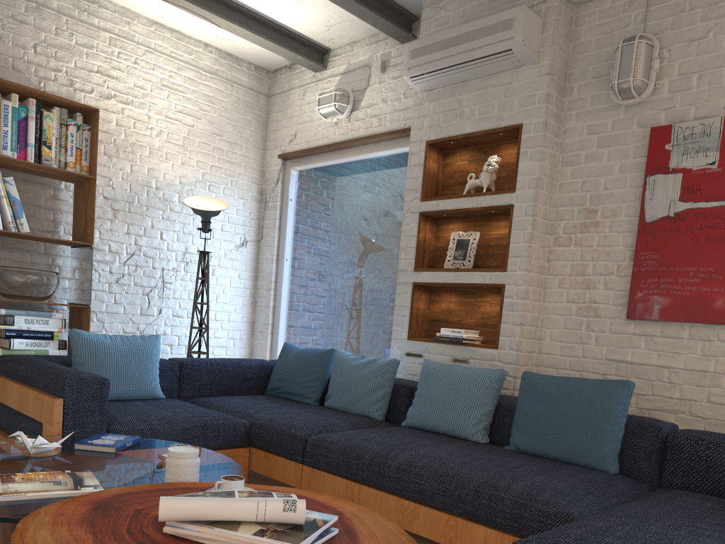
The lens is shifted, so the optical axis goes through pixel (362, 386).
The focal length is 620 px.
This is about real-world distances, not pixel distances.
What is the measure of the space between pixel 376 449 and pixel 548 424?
0.80 meters

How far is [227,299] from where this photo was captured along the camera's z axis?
207 inches

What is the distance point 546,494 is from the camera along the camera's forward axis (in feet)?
7.38

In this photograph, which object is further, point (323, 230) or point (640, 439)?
point (323, 230)

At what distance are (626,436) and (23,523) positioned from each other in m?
2.36

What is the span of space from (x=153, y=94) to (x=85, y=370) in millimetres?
2403

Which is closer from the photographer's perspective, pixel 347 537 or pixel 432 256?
pixel 347 537

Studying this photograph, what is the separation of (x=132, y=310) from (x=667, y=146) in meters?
3.69

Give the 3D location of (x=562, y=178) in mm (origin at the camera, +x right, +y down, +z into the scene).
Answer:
(1112, -1162, 3433)

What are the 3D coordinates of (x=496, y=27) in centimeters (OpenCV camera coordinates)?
(71, -191, 329)

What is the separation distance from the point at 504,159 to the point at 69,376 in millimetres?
2688

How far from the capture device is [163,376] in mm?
3826

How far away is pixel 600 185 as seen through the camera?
328cm

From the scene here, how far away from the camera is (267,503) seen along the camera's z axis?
1387 millimetres

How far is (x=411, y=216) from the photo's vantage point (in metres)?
3.97

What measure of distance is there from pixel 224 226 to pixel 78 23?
167 centimetres

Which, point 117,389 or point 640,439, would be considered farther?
point 117,389

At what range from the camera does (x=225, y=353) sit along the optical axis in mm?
5316

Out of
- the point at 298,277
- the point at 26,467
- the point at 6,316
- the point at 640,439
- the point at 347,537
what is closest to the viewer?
the point at 347,537

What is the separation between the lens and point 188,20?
14.7ft

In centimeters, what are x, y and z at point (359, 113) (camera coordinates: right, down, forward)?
(-2, -201, 453)

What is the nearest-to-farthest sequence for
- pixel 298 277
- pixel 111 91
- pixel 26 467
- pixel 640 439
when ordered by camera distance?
pixel 26 467
pixel 640 439
pixel 111 91
pixel 298 277

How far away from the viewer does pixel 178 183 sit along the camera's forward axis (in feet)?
15.8
